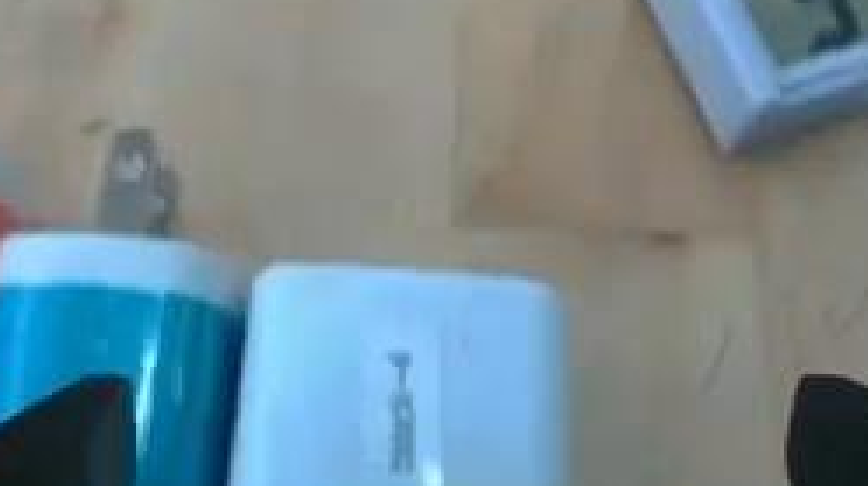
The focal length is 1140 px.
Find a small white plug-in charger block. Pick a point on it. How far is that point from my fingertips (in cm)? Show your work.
Where the fingertips would meet: at (475, 422), depth ≈ 11.0 cm
Small white plug-in charger block: at (404, 470), depth ≈ 12.2 cm
Forward = object depth - fingertip depth = 12.2 - 11.0 = 1.2 cm
Right of the fingertips ≈ -0.7 cm
Down from the fingertips ≈ 0.7 cm
Total distance = √(forward² + right² + down²) = √(1.2² + (-0.7)² + 0.7²) = 1.6 cm
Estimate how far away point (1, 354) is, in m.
0.125
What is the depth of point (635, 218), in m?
0.163
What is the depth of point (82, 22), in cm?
17.2
